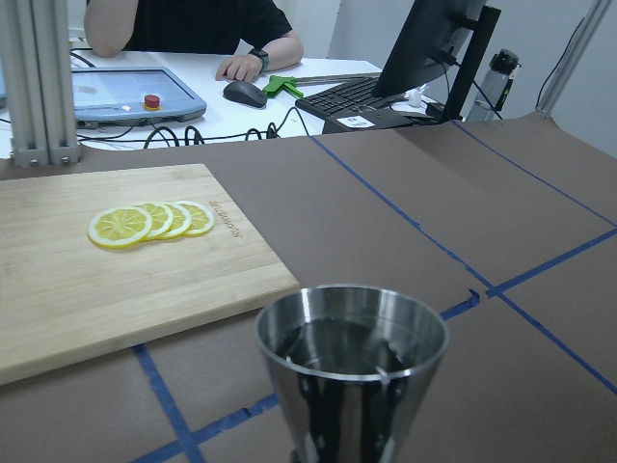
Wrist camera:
Depth check: is the spot at 118,442 in front of the spot at 5,32 from the camera's point of view?
Yep
between the spot at 312,376 and the spot at 594,231 which is further from camera
The spot at 594,231
Checking: how far is the spot at 40,48 from my camera right now?
~444 mm
How far does the camera sit from the spot at 82,82?
~894 mm
What's the distance between the spot at 112,133 and the spot at 594,231?
~853 mm
depth from camera for the spot at 112,133
~816 mm
dist the spot at 40,48 to the spot at 118,442?
~380 mm
